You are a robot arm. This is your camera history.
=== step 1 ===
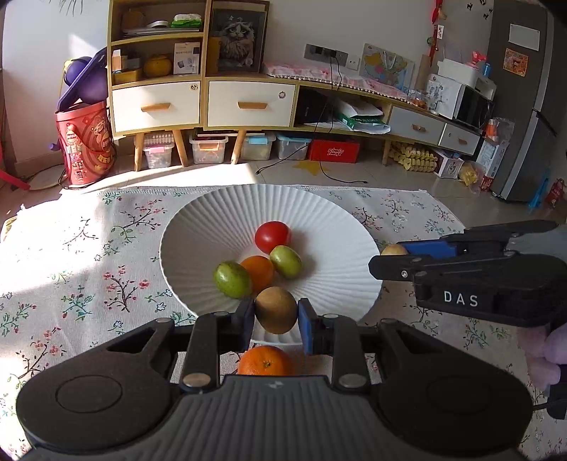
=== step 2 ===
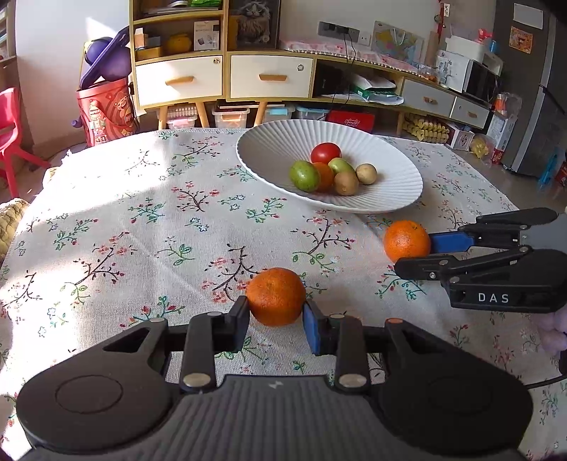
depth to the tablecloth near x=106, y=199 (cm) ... 24.8
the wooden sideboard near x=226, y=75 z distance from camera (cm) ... 92.7
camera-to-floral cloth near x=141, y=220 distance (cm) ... 23.1
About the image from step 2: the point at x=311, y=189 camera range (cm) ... 24.6
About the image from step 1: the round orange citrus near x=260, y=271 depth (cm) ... 23.0
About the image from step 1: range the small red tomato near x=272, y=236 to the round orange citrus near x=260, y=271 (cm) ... 5.0
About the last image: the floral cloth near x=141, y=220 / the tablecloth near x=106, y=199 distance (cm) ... 6.7
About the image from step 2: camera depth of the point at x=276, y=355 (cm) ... 15.8
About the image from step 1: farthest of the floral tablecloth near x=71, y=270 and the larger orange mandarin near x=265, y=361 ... floral tablecloth
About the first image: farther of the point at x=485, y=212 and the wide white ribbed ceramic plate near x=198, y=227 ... point at x=485, y=212
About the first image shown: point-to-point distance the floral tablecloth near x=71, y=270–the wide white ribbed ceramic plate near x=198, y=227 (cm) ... 15.8
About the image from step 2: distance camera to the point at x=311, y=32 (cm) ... 106.8
